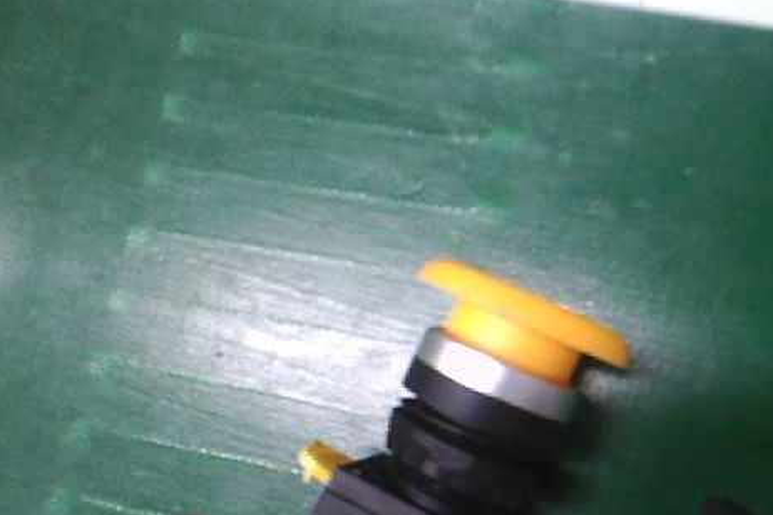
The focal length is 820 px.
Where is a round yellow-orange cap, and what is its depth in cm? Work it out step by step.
Location: (502, 318)
Edges: (504, 361), (535, 294)
Apparent size = √((535 − 504)² + (361 − 294)²) = 74 px
Real size ≈ 1.3 cm
Depth = focal length × real size / apparent size = 820 × 1.3 / 74 = 14.4 cm
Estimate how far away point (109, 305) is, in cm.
17.4
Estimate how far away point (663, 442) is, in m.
0.150
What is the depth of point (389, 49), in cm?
16.7
